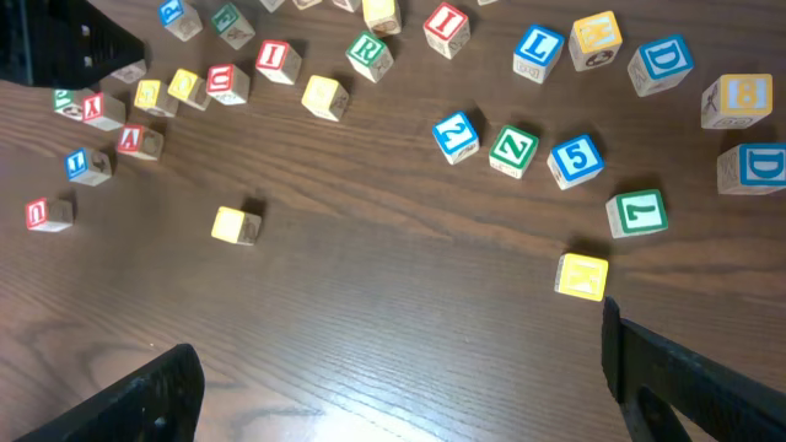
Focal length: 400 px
Query: Quick sanity check: is the yellow cube at [582, 270] closer than 10 cm to the end effector tips?
Result: no
Query: To aim straight at the yellow block at [598, 34], how far up or down in the gripper's own frame should the gripper travel? Use centimeters. A rough figure will do. Positive means down.
Result: -7
Query: teleop check: sideways distance from claw to the yellow block at [598, 34]? Use centimeters. A rough figure will do. Positive means right.
Result: 17
Query: what sideways move puts the gripper in line with the blue-faced cube at [455, 130]? Use centimeters. A rough figure will do. Count right as positive.
Result: 5
Query: remaining end effector advance to the yellow block at [598, 34]? Use centimeters. A rough figure will do.
Result: 28
Query: How much does the wrist need to advance for the fingertips to be even with the blue-faced cube at [455, 130]? Use centimeters. A rough figure will do.
Result: 26
